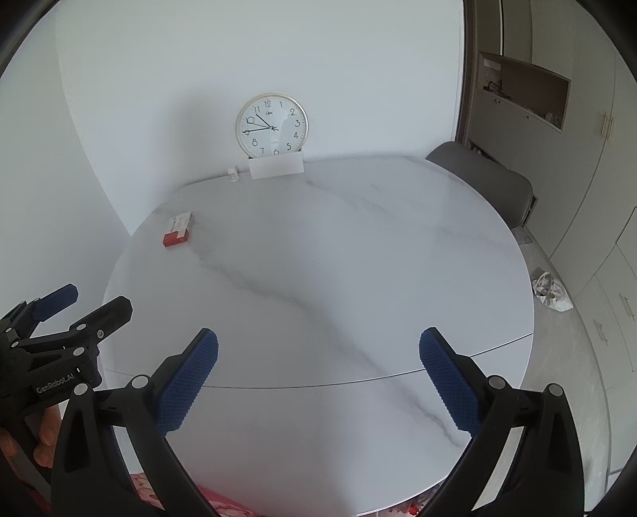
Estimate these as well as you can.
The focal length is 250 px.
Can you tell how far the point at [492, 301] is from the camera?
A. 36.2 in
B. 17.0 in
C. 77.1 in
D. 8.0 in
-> B
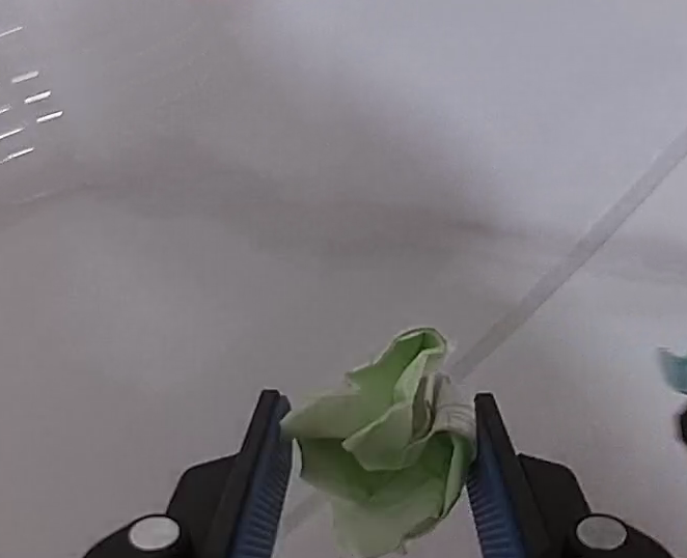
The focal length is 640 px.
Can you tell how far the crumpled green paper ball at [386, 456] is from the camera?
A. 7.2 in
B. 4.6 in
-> B
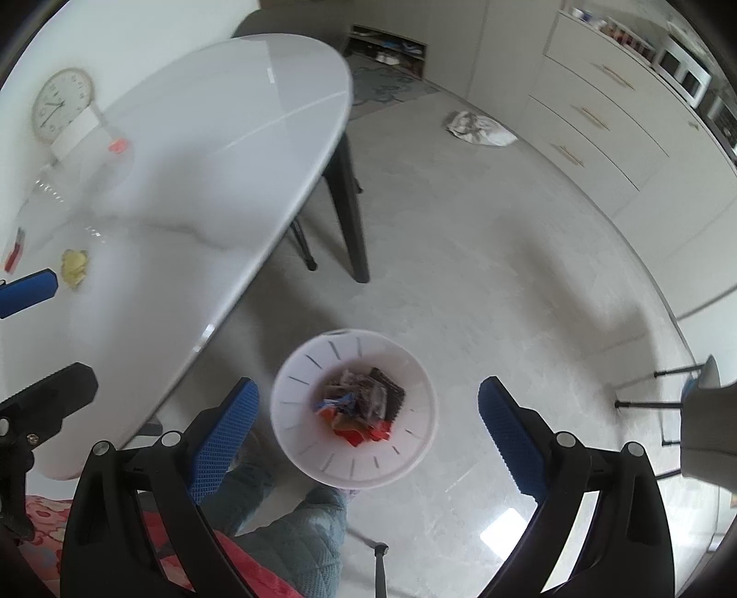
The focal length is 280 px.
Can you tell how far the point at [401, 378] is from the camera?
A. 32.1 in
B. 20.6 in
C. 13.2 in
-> B
